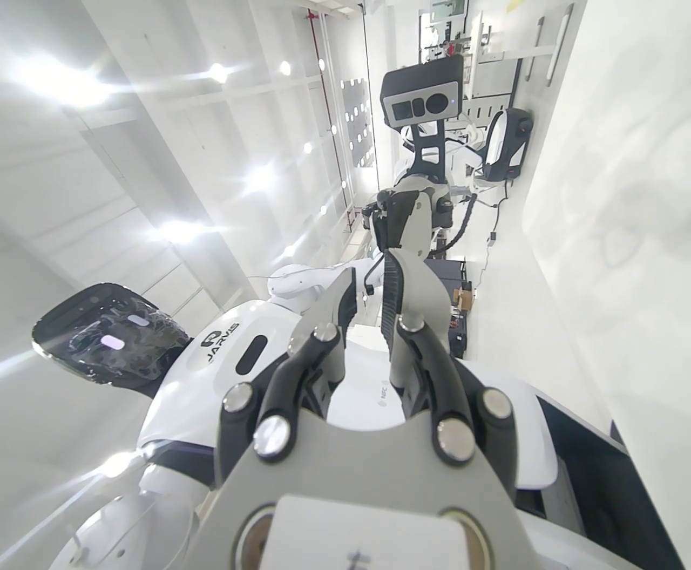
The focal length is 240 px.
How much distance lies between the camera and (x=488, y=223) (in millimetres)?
3589

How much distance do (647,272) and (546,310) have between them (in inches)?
76.50

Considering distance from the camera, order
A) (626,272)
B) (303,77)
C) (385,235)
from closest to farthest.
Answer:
(385,235), (626,272), (303,77)

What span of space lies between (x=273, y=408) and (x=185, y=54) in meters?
5.259

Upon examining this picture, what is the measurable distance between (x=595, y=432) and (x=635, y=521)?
0.134m

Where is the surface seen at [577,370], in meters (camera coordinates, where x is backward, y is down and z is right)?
(-1.407, 0.605, 1.232)

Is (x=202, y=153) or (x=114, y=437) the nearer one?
(x=114, y=437)

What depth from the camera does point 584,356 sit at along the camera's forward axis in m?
0.307

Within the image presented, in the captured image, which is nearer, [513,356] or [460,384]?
[460,384]

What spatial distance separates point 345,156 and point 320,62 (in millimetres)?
2081

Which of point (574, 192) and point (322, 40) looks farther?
point (322, 40)

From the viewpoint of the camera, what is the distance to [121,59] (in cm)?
287.4

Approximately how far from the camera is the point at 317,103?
567.3cm

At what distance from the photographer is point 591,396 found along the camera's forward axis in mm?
1265

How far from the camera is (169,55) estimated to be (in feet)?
10.827

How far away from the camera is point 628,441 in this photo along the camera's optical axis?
9.21 inches

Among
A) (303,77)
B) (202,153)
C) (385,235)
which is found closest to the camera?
(385,235)

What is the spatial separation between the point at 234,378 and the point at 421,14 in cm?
709.1

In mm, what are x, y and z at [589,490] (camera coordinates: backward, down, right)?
(-483, 452, 450)

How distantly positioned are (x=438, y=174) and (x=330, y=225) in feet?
21.289

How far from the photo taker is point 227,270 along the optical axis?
4488mm

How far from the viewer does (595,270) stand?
0.299 m

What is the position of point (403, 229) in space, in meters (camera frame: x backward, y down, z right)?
(-0.184, -0.028, 0.028)
